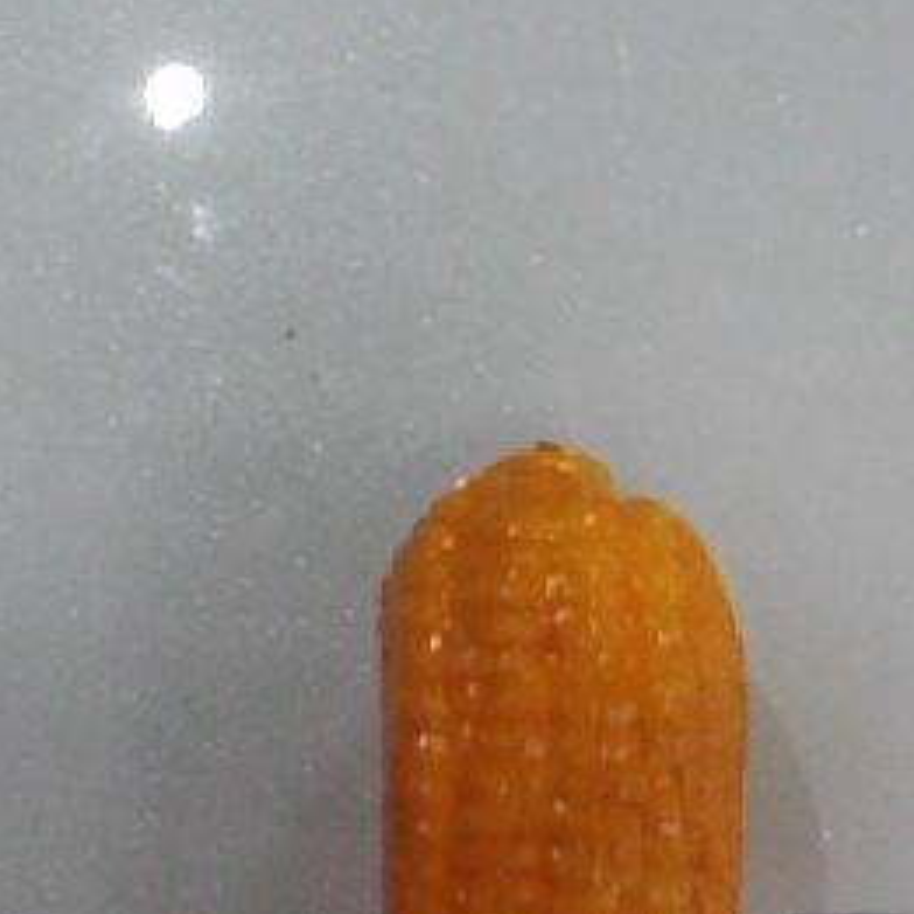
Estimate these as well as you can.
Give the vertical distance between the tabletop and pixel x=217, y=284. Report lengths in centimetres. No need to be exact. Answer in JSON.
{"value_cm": 0}
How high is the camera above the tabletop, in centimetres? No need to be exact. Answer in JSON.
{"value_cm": 24}
